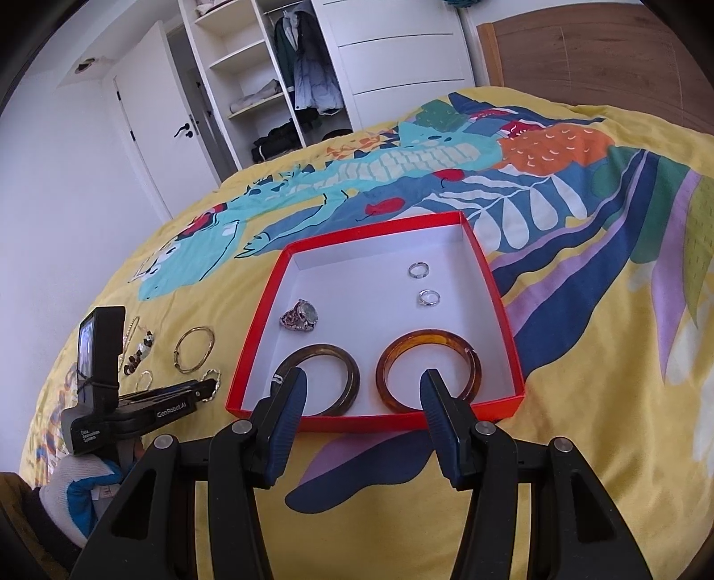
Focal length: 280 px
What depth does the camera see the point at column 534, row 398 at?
About 15.1 centimetres.
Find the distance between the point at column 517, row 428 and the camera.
Roughly 14.4 centimetres.
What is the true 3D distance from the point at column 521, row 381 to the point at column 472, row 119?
The distance is about 74.0 centimetres.
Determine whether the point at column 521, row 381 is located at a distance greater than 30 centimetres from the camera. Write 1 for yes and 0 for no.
0
